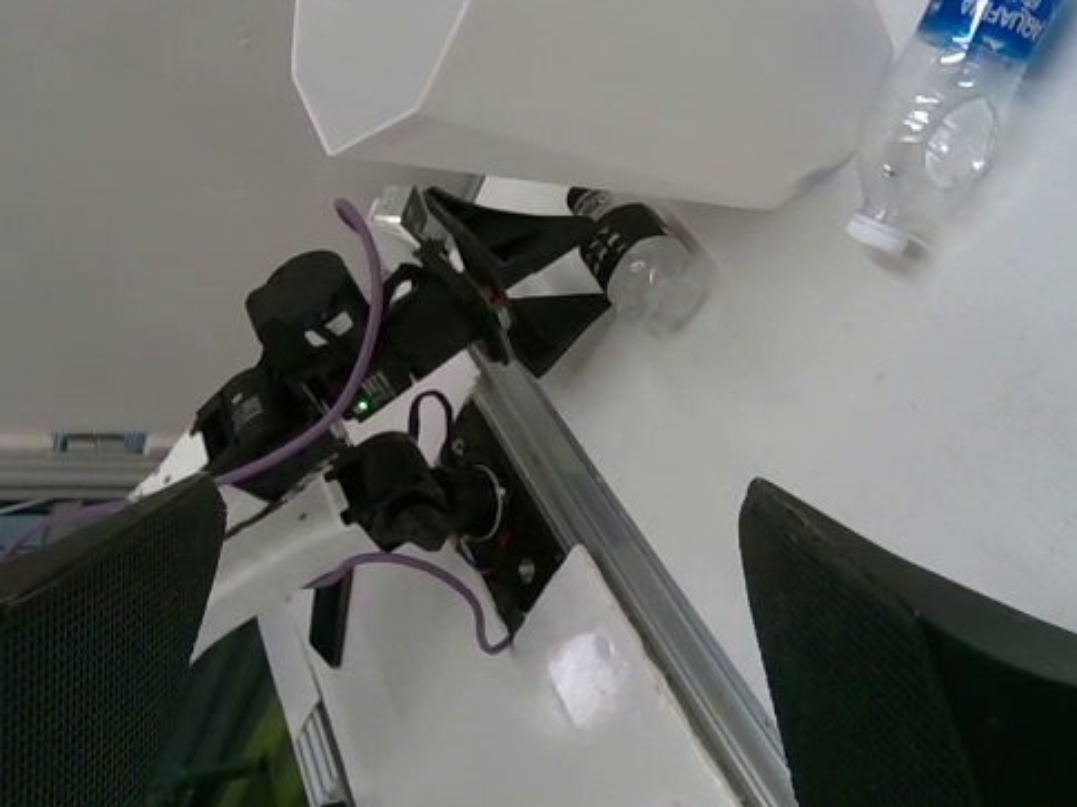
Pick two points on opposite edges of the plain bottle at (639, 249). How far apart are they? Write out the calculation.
True size ≈ 5.7 cm
Opposite edges: (597, 276), (667, 232)
Size in the image = sqrt((667 - 597)^2 + (276 - 232)^2) = 83 px
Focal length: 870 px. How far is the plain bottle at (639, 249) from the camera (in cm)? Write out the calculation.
Depth = focal length * true size / size in the image = 870 * 5.7 / 83 = 59.7 cm
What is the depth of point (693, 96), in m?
0.425
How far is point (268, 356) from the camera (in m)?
0.568
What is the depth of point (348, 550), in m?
0.690
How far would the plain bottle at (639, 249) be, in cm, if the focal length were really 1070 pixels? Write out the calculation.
Depth = focal length * true size / size in the image = 1070 * 5.7 / 83 = 73.5 cm
